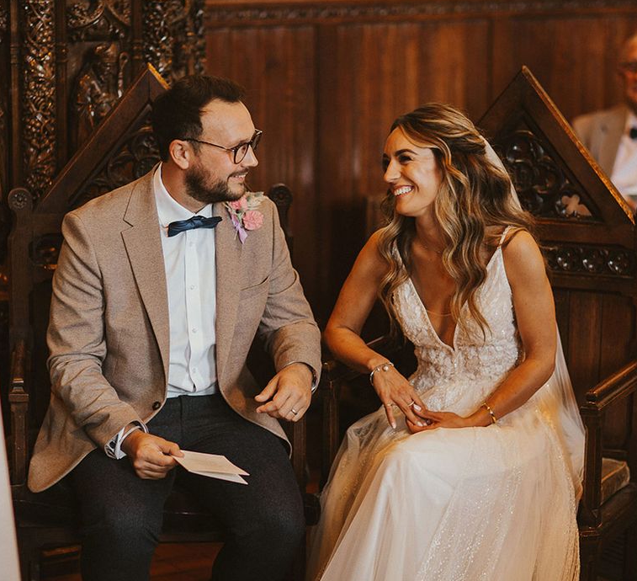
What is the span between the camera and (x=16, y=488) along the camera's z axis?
9.46 ft

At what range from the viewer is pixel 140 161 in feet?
11.4

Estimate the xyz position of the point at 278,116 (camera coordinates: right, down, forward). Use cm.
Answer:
(-21, -88, 527)

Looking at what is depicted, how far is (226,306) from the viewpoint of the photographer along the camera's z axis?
3028 millimetres

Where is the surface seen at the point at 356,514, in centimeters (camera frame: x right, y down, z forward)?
(10, 59, 275)

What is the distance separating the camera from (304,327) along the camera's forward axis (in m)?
3.17

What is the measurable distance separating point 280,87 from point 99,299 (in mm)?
2556

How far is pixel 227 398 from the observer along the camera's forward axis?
304 cm

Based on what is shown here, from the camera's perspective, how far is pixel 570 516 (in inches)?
113

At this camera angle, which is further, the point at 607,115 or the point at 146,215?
the point at 607,115

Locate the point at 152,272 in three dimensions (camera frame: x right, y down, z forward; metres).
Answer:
(-0.47, -0.05, 2.97)

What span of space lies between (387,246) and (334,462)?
700mm

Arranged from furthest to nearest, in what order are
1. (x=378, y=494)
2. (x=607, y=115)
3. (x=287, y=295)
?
(x=607, y=115), (x=287, y=295), (x=378, y=494)

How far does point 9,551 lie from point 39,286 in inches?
63.3

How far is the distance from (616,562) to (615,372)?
907 millimetres

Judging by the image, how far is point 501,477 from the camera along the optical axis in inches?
110

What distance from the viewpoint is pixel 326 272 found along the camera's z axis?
17.7 ft

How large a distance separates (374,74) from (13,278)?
98.7 inches

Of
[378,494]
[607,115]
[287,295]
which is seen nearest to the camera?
[378,494]

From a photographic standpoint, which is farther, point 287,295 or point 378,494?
point 287,295

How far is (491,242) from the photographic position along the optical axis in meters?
3.10

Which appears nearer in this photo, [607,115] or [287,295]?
[287,295]

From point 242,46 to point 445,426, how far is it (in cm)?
288
